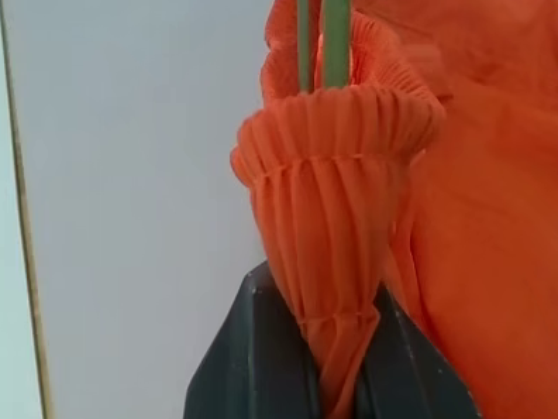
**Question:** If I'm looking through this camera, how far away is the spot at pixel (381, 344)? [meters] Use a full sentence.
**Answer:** The spot at pixel (381, 344) has a depth from the camera of 0.065m.

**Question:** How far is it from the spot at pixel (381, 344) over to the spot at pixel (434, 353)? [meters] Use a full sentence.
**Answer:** Between the spot at pixel (381, 344) and the spot at pixel (434, 353), the distance is 0.006m.

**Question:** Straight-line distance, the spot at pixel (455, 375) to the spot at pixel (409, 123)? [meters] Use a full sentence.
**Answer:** Taking depth into account, the spot at pixel (455, 375) and the spot at pixel (409, 123) are 0.030m apart.

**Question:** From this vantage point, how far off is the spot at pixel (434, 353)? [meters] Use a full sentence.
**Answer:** The depth of the spot at pixel (434, 353) is 0.066m.

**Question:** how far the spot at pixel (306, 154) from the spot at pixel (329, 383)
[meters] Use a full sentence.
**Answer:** A string stretched from the spot at pixel (306, 154) to the spot at pixel (329, 383) would measure 0.027m.

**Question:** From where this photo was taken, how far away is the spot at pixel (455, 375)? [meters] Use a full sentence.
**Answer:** Looking through the camera, the spot at pixel (455, 375) is about 0.064m away.

